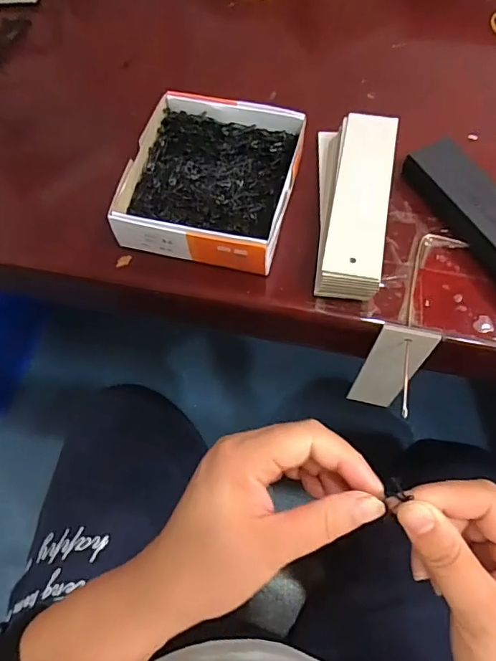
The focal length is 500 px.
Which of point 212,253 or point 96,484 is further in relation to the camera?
point 96,484

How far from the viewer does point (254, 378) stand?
104.2 cm

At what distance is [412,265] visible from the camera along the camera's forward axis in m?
0.31

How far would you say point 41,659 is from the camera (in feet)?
0.76

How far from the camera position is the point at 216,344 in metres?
1.01

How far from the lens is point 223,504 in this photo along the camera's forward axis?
0.754 ft

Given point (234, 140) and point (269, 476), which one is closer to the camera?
point (269, 476)

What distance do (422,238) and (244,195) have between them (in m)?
0.12

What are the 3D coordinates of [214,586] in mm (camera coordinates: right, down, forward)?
(-15, 115, 225)

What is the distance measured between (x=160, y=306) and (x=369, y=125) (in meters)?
0.74

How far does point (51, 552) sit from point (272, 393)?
650 millimetres

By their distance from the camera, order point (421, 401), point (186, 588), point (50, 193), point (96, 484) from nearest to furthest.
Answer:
point (186, 588), point (96, 484), point (50, 193), point (421, 401)

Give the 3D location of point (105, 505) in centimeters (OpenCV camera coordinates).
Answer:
(-13.4, 16.4, 46.9)

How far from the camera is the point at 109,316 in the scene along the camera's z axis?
1039 millimetres

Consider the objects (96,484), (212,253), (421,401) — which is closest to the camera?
(212,253)

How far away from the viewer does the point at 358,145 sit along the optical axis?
0.32 m

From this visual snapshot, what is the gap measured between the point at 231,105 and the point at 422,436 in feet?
2.71

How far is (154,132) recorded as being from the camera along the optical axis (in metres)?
0.34

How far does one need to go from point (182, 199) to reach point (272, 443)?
168mm

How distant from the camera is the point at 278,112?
0.33 metres

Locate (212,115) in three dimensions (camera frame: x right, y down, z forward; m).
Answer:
(-0.024, -0.145, 0.337)

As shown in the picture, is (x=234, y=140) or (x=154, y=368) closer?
(x=234, y=140)
